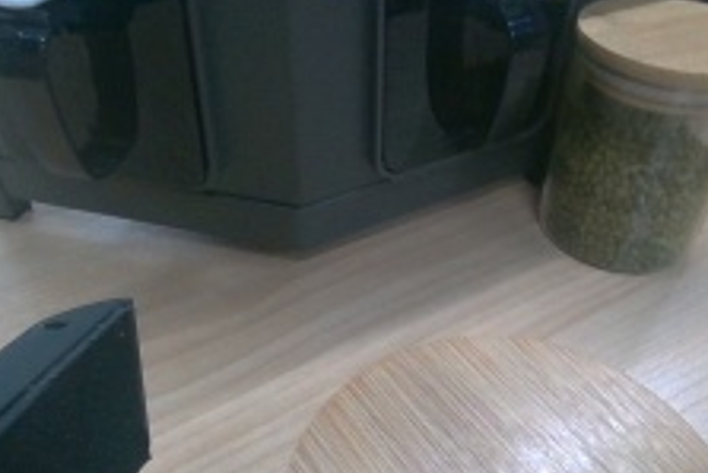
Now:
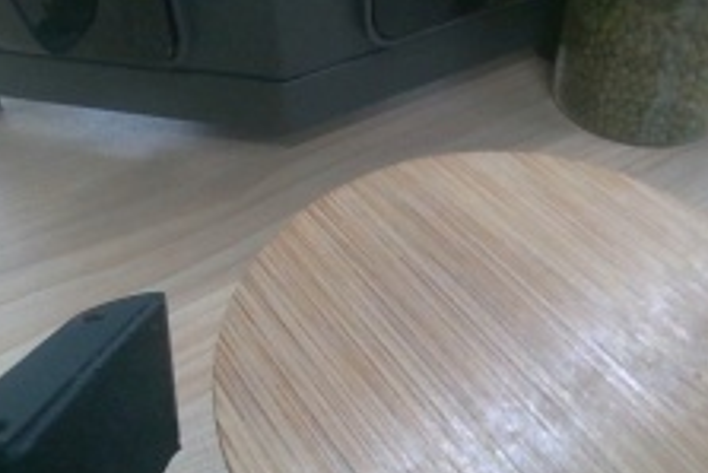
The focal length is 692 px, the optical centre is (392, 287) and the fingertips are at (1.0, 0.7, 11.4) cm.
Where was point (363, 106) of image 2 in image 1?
[368, 227]
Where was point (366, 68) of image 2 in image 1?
[374, 195]
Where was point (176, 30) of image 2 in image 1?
[207, 159]
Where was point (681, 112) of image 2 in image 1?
[652, 246]
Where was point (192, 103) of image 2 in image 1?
[216, 220]
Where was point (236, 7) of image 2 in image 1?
[264, 143]
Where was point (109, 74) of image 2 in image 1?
[142, 193]
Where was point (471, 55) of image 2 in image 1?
[467, 182]
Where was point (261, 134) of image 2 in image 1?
[276, 249]
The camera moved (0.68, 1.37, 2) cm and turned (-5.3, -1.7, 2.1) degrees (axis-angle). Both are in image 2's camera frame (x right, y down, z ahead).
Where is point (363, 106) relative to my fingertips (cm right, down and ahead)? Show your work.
Match in image 1: (368, 227)
Lens distortion: small
Corrected for the turn = (368, 227) rotated by (5.3, 1.7, -2.1) degrees = (385, 162)
Parallax in y = 162 − 106 = 56 px
Pixels from centre = 162 − 287 = -125 px
Depth = (focal length × move down − pixels from centre × move ahead) ÷ parallax = (692 × 1.37 − (-125) × 2) ÷ 56 = (948.04 − (-250)) ÷ 56 = 1198.04 ÷ 56 = 21.4 cm
Right of the camera = (x − centre x) × depth ÷ focal length = (363 − 392) × 21.4 ÷ 692 = -0.9 cm
Down from the camera = (y − centre y) × depth ÷ focal length = (106 − 287) × 21.4 ÷ 692 = -5.6 cm
From the fingertips = (right, down, depth) − fingertips = (-0.9, -5.6, 21.4) − (1.0, 0.7, 11.4) = (-1.9, -6.3, 10.0) cm
Between the fingers? no
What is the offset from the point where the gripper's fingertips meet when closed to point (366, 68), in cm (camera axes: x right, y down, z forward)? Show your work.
Match in image 1: (374, 195)
Lens distortion: small
Corrected for the turn = (374, 195) rotated by (5.3, 1.7, -2.1) degrees = (390, 129)
Parallax in y = 129 − 68 = 61 px
Pixels from centre = 129 − 287 = -158 px
Depth = (focal length × move down − pixels from centre × move ahead) ÷ parallax = (692 × 1.37 − (-158) × 2) ÷ 61 = (948.04 − (-316)) ÷ 61 = 1264.04 ÷ 61 = 20.7 cm
Right of the camera = (x − centre x) × depth ÷ focal length = (366 − 392) × 20.7 ÷ 692 = -0.8 cm
Down from the camera = (y − centre y) × depth ÷ focal length = (68 − 287) × 20.7 ÷ 692 = -6.6 cm
From the fingertips = (right, down, depth) − fingertips = (-0.8, -6.6, 20.7) − (1.0, 0.7, 11.4) = (-1.8, -7.3, 9.3) cm
Between the fingers? no
